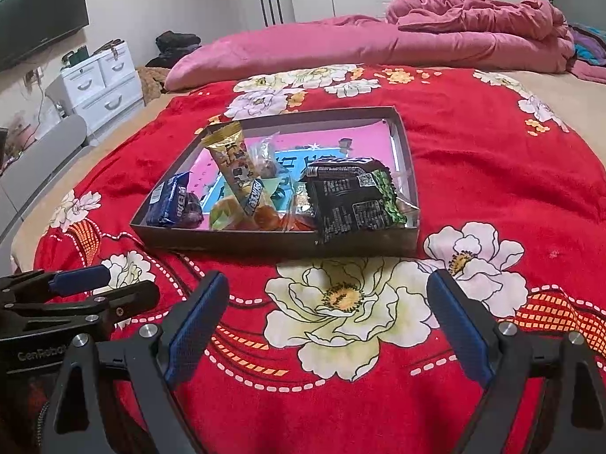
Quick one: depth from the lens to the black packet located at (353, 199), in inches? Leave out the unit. 7.6
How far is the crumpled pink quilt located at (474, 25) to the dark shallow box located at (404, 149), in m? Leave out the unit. 0.686
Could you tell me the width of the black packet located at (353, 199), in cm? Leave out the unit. 6.9
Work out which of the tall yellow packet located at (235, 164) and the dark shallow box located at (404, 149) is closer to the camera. tall yellow packet
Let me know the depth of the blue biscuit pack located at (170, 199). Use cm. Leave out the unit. 24.4
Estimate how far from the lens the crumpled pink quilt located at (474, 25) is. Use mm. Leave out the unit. 627
